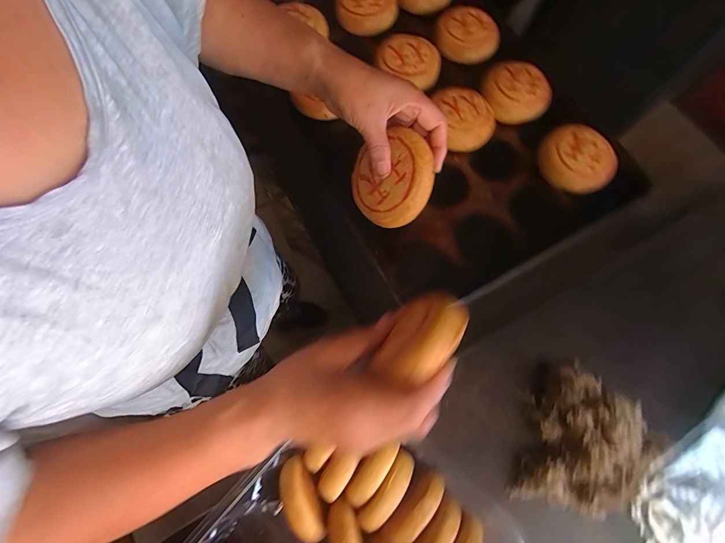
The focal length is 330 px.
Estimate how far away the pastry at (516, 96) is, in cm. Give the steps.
Endpoints: (481, 92), (552, 92)
Actual size ~ 11.0 cm
Apparent size = 552 - 481 = 71 px
Distance = focal length * actual size / apparent size = 330 * 11.0 / 71 = 51.1 cm
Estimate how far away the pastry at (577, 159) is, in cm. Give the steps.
Endpoints: (536, 159), (617, 159)
Actual size ~ 11.5 cm
Apparent size = 617 - 536 = 81 px
Distance = focal length * actual size / apparent size = 330 * 11.5 / 81 = 46.9 cm
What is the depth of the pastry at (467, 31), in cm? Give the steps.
Endpoints: (434, 35), (500, 35)
Actual size ~ 11.0 cm
Apparent size = 500 - 434 = 66 px
Distance = focal length * actual size / apparent size = 330 * 11.0 / 66 = 55.0 cm
